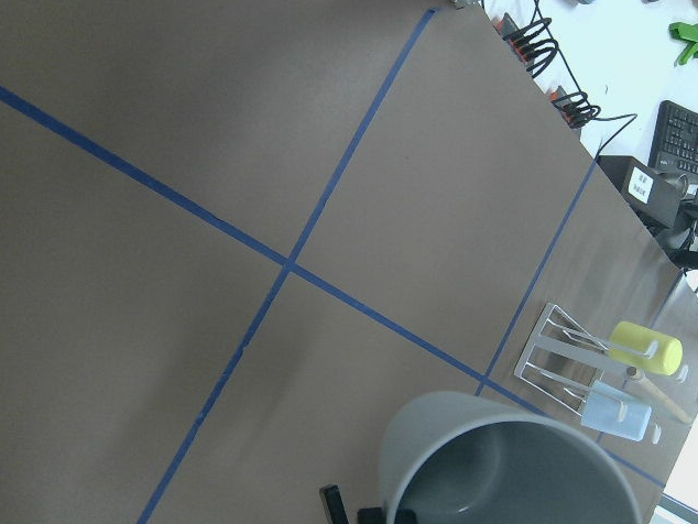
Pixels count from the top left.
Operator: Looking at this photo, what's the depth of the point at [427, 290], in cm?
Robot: 68.6 cm
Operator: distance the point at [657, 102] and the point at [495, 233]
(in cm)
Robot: 63.9 cm
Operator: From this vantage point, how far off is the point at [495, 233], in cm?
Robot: 73.8 cm
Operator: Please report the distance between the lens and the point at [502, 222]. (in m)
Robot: 0.742 m
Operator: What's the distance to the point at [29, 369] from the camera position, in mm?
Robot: 447 mm
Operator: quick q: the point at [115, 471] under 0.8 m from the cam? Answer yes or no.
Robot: Yes
